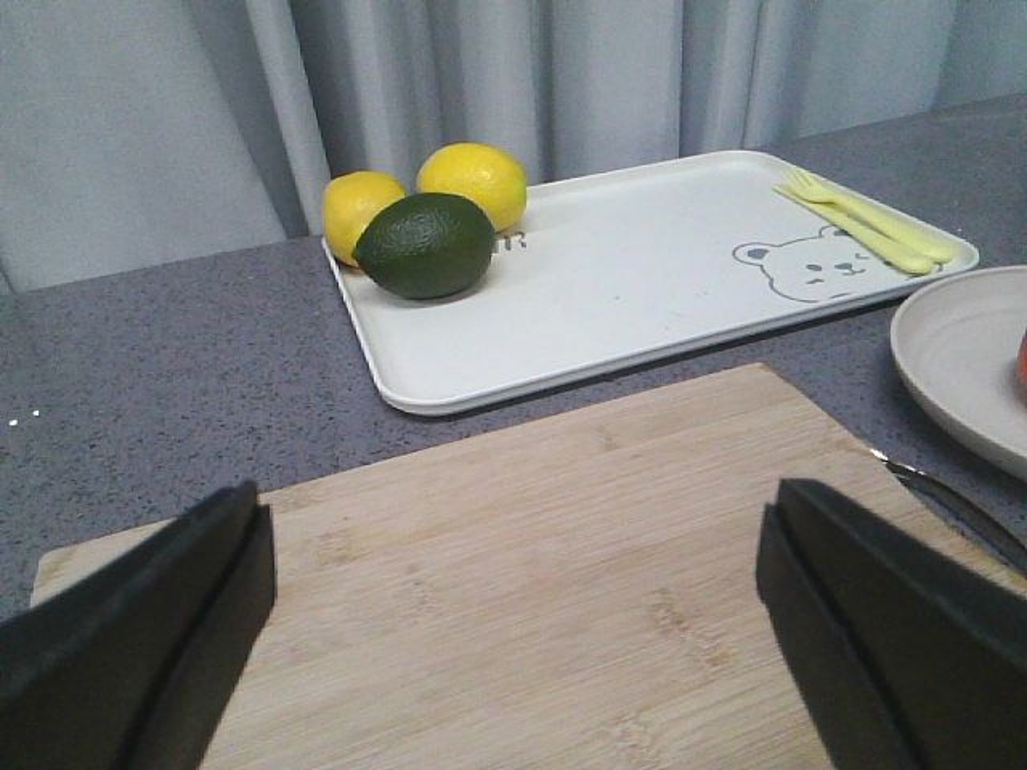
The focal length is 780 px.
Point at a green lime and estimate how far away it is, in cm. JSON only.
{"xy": [426, 247], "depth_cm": 46.2}
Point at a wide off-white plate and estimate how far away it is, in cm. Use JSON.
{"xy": [957, 332], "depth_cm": 41.9}
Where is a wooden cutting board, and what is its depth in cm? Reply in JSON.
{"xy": [525, 594], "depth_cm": 27.7}
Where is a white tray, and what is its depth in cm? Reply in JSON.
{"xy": [644, 263], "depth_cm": 52.5}
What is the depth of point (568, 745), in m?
0.229
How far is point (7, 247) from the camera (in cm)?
54.5
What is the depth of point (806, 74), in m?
0.742
